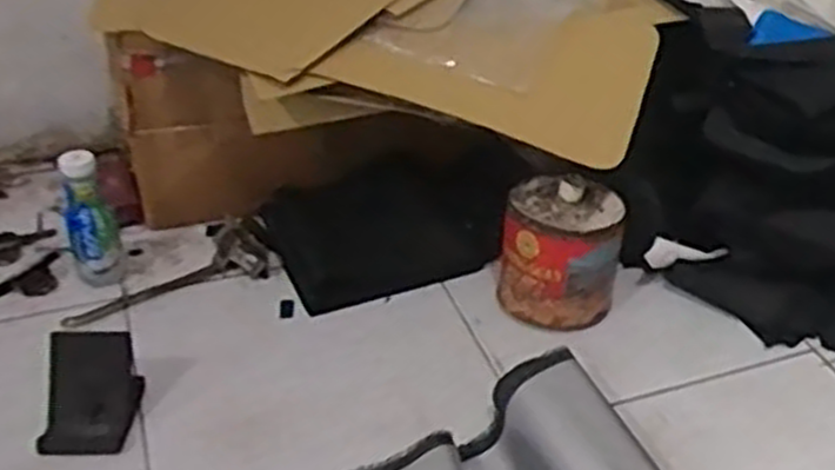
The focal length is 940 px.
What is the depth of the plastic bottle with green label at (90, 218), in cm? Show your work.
Edge pixels: (73, 149), (105, 286)
Actual size ≈ 17.2 cm
Size in the image = √((105 - 73)² + (286 - 149)²) = 141 px
Distance = focal length × actual size / size in the image = 940 × 17.2 / 141 = 114.7 cm
